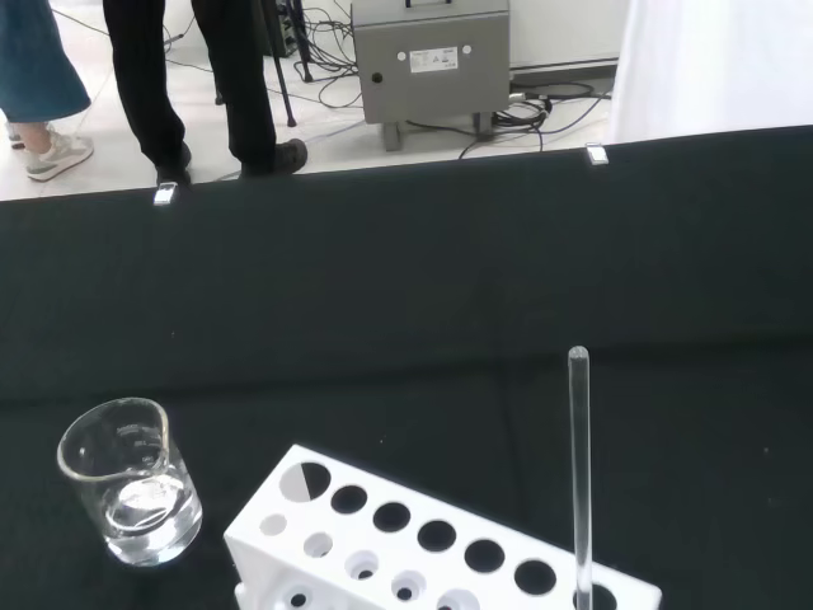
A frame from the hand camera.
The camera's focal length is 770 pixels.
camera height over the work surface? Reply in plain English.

The camera is at 462 mm.

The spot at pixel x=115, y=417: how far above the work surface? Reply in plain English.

Its height is 86 mm.

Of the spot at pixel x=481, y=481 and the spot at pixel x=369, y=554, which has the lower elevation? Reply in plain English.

It's the spot at pixel x=481, y=481.

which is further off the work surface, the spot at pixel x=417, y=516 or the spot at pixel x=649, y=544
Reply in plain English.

The spot at pixel x=417, y=516 is higher.

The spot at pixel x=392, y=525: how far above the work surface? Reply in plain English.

Its height is 73 mm.

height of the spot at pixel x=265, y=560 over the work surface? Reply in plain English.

It's 75 mm up.

